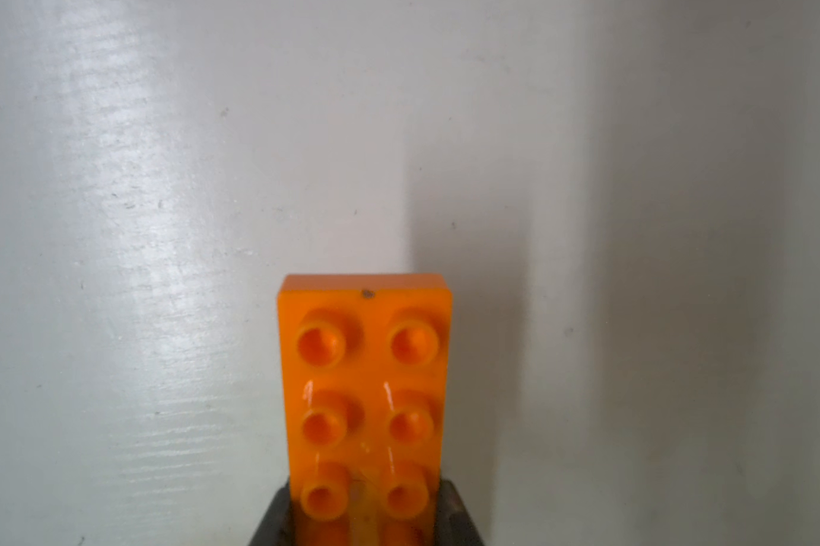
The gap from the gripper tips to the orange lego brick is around 2 in.
